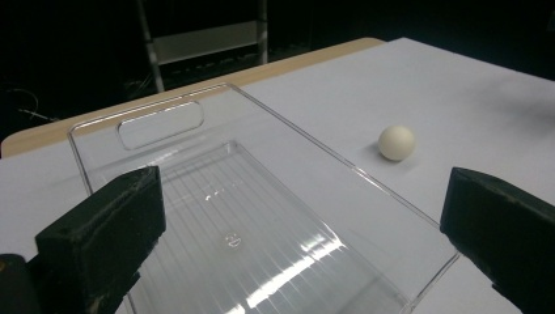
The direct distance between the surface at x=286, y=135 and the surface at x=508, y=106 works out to 399 mm.
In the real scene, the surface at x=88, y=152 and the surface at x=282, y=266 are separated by 196 mm, point to point.
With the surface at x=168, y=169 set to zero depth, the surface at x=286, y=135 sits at -47 mm.
